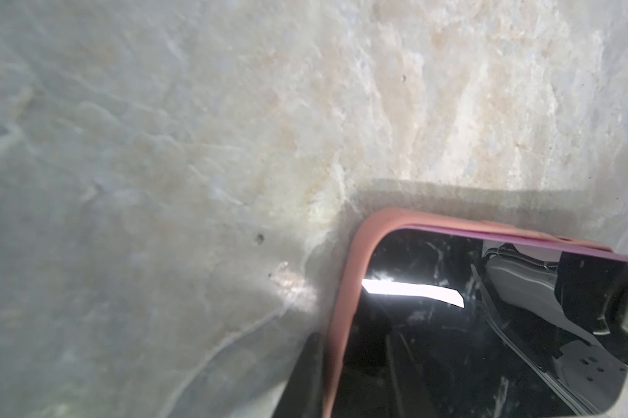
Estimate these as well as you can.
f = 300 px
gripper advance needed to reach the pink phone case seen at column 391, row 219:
1.5 centimetres
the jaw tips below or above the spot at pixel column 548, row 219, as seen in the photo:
Below
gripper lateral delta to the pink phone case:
Right by 1.2 centimetres
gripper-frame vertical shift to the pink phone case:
Up by 3.6 centimetres
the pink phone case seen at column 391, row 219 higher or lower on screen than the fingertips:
Higher
